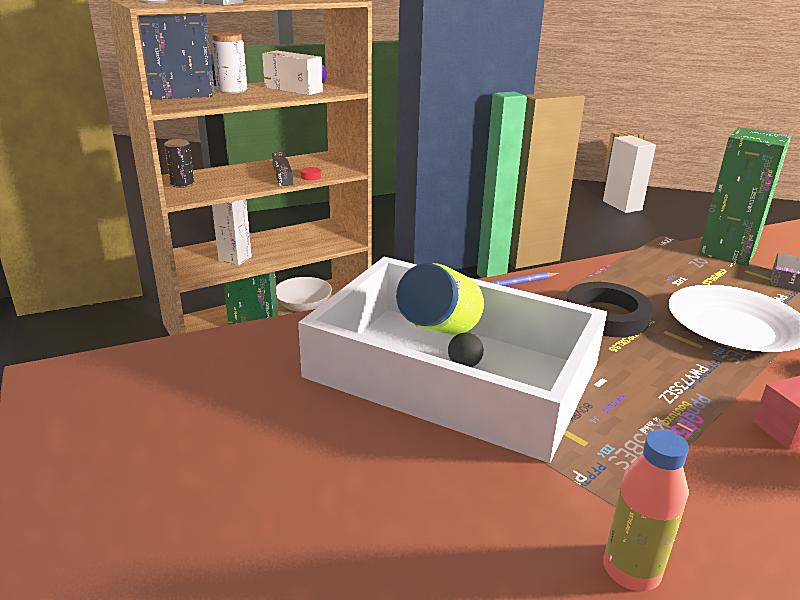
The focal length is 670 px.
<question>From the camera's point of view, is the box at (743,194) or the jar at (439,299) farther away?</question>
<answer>the box</answer>
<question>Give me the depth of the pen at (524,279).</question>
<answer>39.6 in</answer>
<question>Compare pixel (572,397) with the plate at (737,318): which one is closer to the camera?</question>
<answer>pixel (572,397)</answer>
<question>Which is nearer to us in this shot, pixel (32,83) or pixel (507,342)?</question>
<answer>pixel (507,342)</answer>
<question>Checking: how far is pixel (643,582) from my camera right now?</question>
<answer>21.0 in</answer>
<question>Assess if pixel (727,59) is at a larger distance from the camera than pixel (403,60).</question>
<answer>yes</answer>
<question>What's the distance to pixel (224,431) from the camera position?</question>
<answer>27.5 in</answer>
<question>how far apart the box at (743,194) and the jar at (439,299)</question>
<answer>24.2 in</answer>
